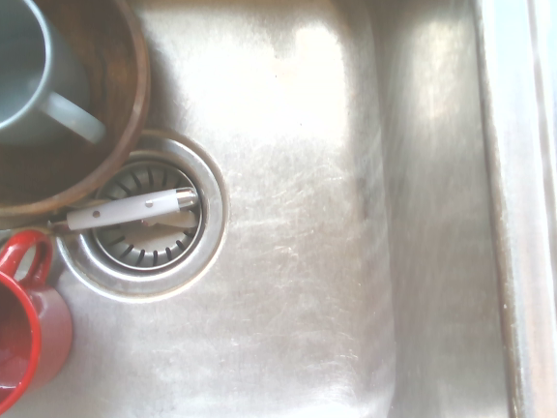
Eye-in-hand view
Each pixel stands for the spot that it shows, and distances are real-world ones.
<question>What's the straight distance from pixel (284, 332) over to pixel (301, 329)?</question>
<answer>Roughly 0.9 centimeters.</answer>
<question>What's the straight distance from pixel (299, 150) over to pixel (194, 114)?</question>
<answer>Roughly 6.3 centimeters.</answer>
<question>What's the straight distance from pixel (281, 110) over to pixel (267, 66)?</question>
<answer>Roughly 2.7 centimeters.</answer>
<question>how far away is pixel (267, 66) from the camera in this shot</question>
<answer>Roughly 33.8 centimeters.</answer>
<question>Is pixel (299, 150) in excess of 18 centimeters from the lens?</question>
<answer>Yes.</answer>
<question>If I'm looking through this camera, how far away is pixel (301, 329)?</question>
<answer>Roughly 33.1 centimeters.</answer>
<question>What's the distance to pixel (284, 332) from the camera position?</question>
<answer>Roughly 33.1 centimeters.</answer>
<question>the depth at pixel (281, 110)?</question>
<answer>Roughly 33.7 centimeters.</answer>
